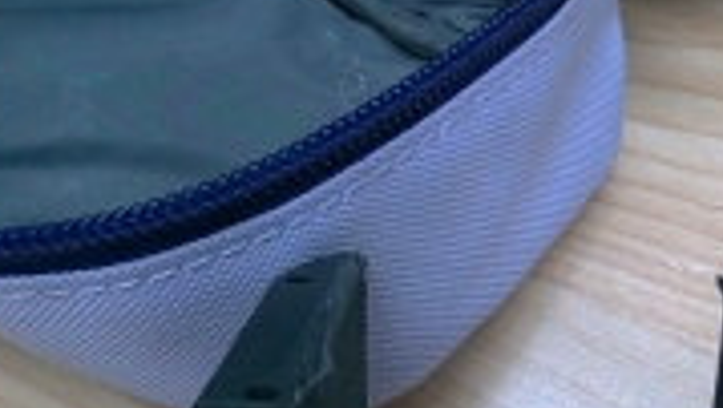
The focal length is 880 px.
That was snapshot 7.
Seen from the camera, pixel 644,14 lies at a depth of 185 mm.
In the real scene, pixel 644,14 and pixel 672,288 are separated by 72 mm, point to point.
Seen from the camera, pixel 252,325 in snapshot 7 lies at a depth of 78 mm.
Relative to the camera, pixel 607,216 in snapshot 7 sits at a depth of 149 mm.
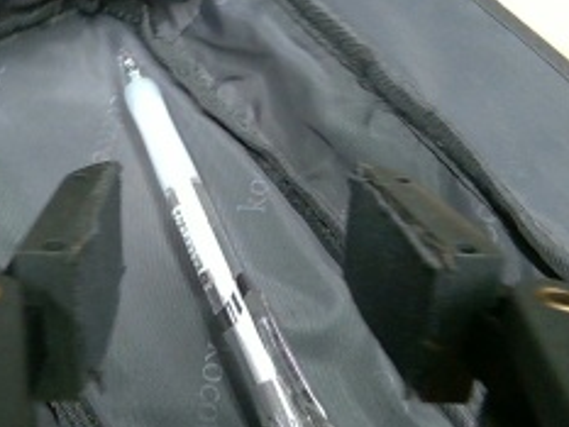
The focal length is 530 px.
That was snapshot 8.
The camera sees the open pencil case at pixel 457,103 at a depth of 165 mm.
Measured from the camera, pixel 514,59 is 194 mm away.
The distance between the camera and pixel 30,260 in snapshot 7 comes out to 83 mm.
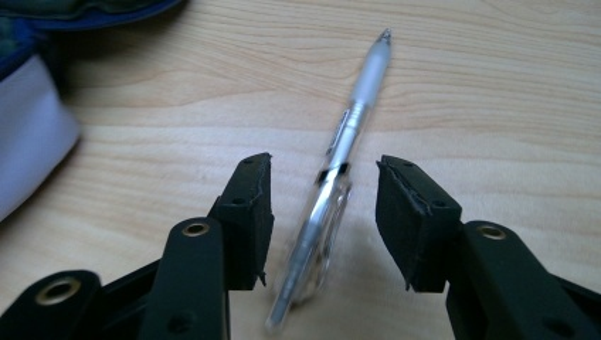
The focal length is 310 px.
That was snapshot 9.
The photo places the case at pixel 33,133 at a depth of 121 mm.
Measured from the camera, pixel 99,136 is 143 mm away.
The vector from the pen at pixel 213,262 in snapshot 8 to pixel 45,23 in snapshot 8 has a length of 104 mm.
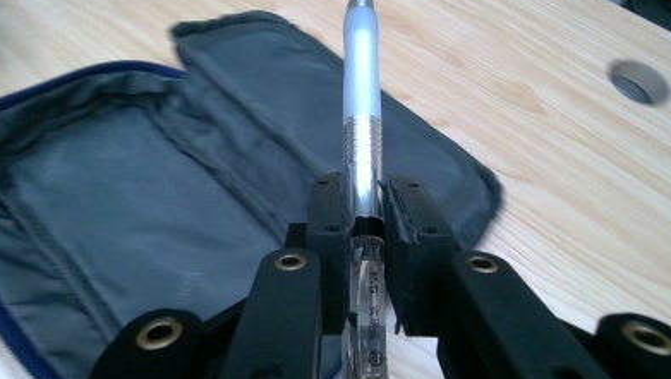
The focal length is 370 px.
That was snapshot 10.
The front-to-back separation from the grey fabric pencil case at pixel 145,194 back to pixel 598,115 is 68 mm.
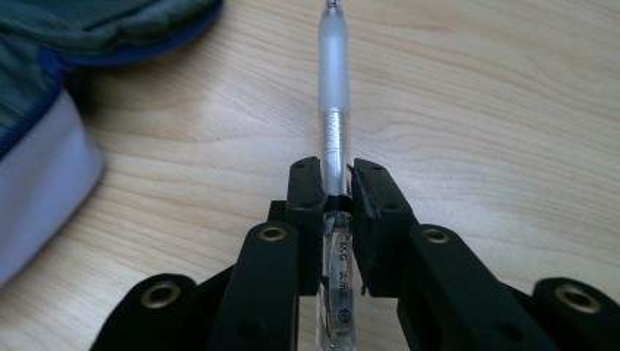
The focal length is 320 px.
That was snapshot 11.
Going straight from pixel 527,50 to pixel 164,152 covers 202 mm.
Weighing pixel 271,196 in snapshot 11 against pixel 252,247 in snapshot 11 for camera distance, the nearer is pixel 252,247 in snapshot 11.
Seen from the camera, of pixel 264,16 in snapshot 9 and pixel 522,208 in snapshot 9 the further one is pixel 264,16 in snapshot 9.
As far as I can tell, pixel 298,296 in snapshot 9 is 109 mm from the camera.
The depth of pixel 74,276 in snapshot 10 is 179 mm.
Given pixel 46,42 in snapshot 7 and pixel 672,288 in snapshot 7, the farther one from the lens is pixel 46,42 in snapshot 7.
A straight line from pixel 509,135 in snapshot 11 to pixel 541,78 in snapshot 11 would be 42 mm long.
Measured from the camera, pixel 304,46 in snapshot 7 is 174 mm away.
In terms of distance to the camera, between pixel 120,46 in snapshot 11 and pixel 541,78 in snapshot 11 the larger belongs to pixel 541,78 in snapshot 11.
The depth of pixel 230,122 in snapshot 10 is 211 mm.
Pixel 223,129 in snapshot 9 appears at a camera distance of 143 mm.
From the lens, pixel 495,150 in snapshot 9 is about 133 mm away.
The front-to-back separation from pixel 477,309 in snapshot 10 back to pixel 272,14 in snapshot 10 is 222 mm.
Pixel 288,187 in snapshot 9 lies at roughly 129 mm from the camera.
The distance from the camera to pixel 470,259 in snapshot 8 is 74 mm.
